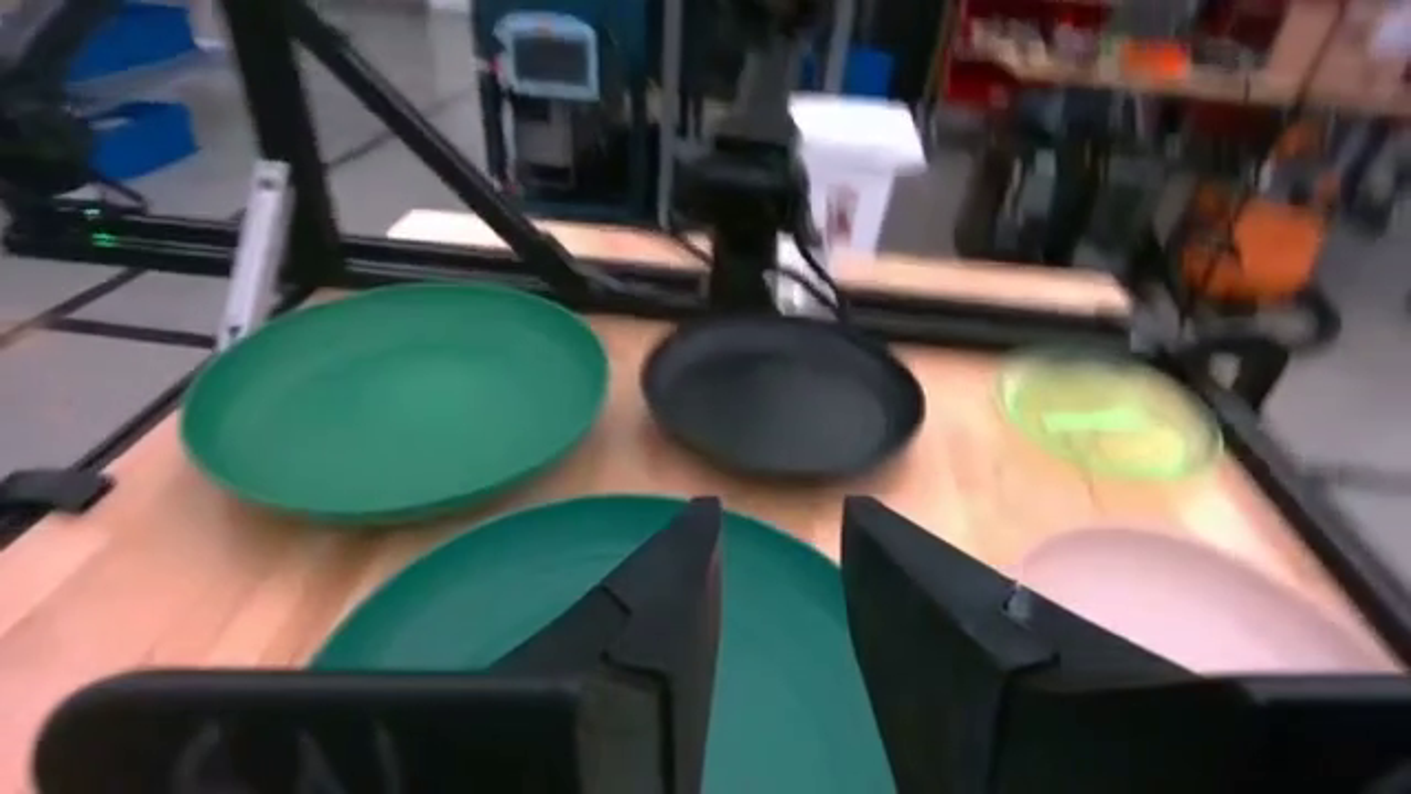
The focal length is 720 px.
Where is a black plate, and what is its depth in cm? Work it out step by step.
Pixel: (790, 400)
Endpoints: (647, 397), (922, 397)
Span in pixels = 922 − 647 = 275 px
Physical span ≈ 18.9 cm
Distance from the camera = focal length × physical span ÷ span in pixels = 720 × 18.9 ÷ 275 = 49.5 cm
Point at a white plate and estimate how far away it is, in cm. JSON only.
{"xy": [1162, 592], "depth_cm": 39.3}
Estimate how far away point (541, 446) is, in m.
0.440
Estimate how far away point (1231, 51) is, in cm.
265.7
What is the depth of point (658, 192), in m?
2.959
